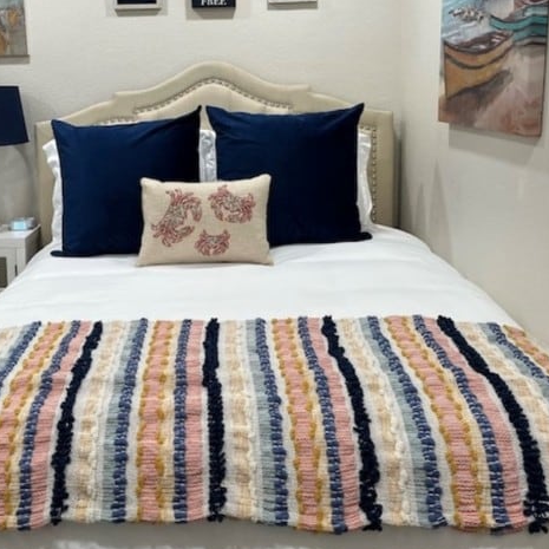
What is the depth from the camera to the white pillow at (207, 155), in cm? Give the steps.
Edges: (207, 128), (208, 182)
Actual span parallel to the image plane ~ 22.4 cm
Apparent span = sqrt((208 - 207)**2 + (182 - 128)**2) = 54 px
Focal length ~ 650 px
Distance from the camera = focal length * actual span / apparent span = 650 * 22.4 / 54 = 269.6 cm
